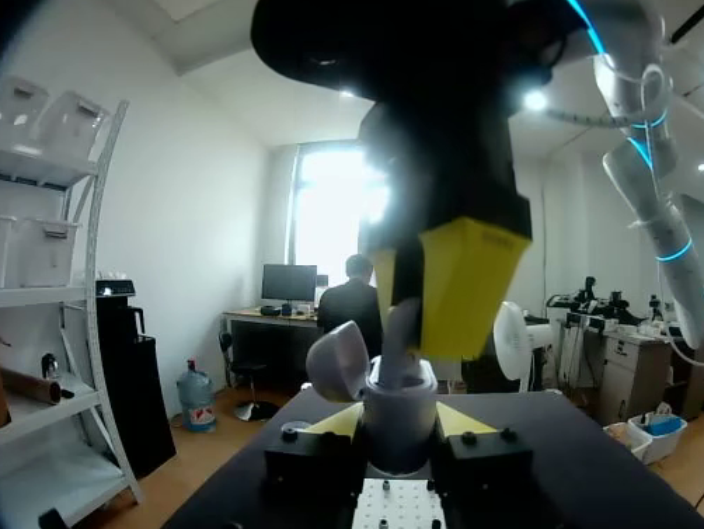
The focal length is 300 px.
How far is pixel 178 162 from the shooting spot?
6.056 feet

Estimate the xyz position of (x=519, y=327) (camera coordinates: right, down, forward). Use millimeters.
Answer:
(661, 244, 1016)

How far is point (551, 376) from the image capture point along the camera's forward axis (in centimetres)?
206.5

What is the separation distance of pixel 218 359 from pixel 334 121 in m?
2.437

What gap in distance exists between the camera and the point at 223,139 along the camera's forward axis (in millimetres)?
2327

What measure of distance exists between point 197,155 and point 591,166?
3.630 meters

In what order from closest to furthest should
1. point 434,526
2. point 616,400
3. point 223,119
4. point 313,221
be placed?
point 434,526, point 616,400, point 223,119, point 313,221

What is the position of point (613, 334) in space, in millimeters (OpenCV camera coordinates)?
(1653, 412, 1293)

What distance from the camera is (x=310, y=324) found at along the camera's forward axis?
212.2 cm

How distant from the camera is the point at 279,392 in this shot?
2.425 m

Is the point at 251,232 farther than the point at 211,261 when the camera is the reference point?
Yes

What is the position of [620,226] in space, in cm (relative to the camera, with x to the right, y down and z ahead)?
(261.6, -47.3, 201.3)

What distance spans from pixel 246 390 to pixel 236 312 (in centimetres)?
71.2

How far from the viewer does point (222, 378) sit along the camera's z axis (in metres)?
2.383

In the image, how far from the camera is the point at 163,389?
166.9 cm

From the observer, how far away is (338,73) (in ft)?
0.337

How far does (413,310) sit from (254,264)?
3.134 m

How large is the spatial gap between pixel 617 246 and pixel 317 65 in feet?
10.641

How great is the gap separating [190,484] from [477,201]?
1.688 m

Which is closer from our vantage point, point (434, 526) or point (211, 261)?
point (434, 526)

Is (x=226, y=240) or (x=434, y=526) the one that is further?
(x=226, y=240)

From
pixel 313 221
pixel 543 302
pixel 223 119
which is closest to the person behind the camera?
pixel 223 119

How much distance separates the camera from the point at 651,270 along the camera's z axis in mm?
1767
